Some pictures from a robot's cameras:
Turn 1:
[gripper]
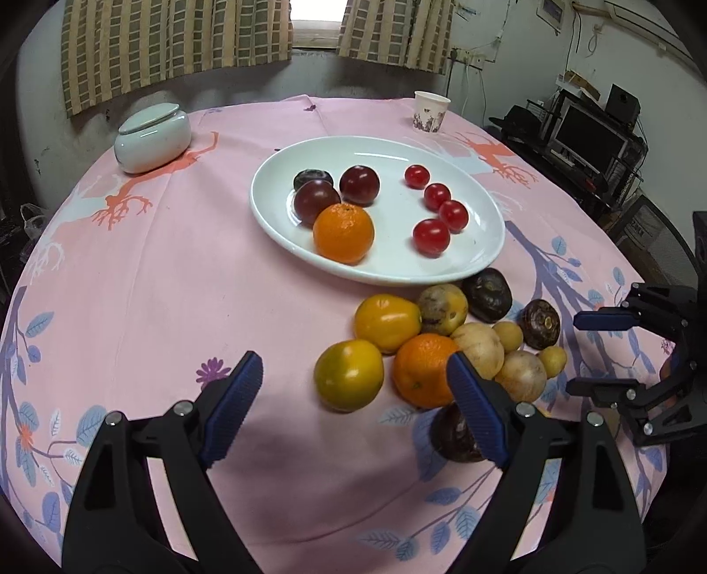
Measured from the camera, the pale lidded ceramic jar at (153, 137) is 0.270 m away.
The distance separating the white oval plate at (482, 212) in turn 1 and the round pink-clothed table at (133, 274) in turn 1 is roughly 0.358 m.
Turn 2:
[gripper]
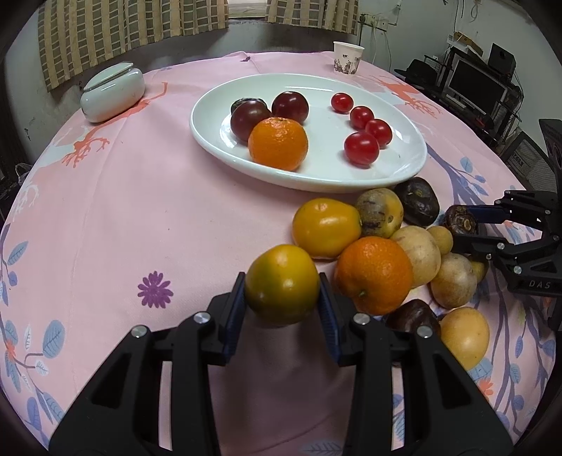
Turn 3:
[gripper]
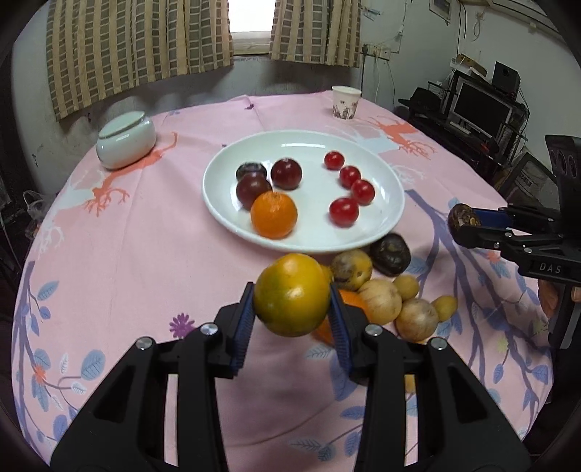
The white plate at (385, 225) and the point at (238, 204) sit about 0.170 m from each other.
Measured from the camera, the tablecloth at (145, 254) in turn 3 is 0.209 m away.
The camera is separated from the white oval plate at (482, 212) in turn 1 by 0.272 m.
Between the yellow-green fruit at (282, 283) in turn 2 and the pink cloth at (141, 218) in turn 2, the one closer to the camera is the yellow-green fruit.
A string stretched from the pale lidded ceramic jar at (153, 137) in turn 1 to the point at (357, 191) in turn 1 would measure 0.317 m.
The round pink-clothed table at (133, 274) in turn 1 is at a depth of 0.182 m.
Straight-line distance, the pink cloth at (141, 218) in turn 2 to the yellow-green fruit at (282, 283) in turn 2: 0.127 m.
